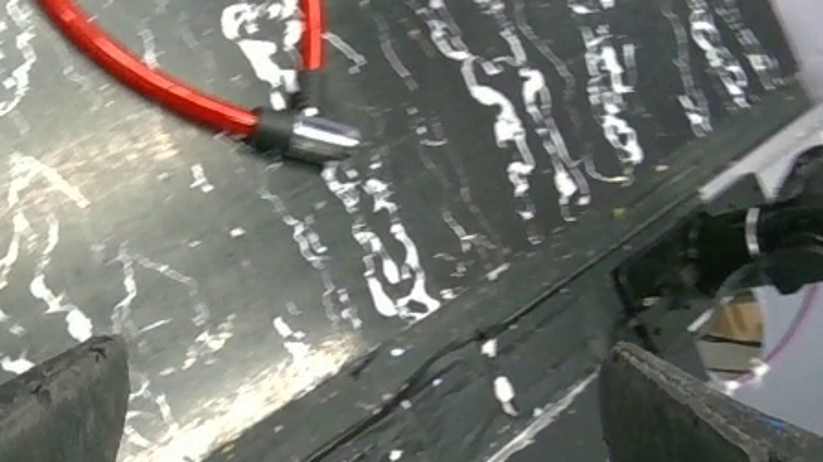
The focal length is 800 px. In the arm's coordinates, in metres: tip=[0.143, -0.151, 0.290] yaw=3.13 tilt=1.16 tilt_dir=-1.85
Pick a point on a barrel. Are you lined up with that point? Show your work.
Barrel: pixel (302, 138)
Going straight down, the gripper lands at: (65, 399)
Gap right in the picture ≈ 0.111 m
Gap up in the picture ≈ 0.145 m
Picture right, in the arm's axes = (cos(yaw), sin(yaw)) = (cos(3.13), sin(3.13)) = (-1.000, 0.012)
Picture up, in the arm's axes = (-sin(yaw), cos(yaw)) = (-0.012, -1.000)
Move = gap right × picture right + gap up × picture up = 0.111 × (-1.000, 0.012) + 0.145 × (-0.012, -1.000) = (-0.113, -0.144) m
Goal = tip + move = (0.143, -0.151) + (-0.113, -0.144) = (0.030, -0.295) m
Length of the move = √((-0.113)² + (-0.144)²) = 0.183 m
Lined up (within 0.02 m)? 0.183 ≥ 0.02, so no
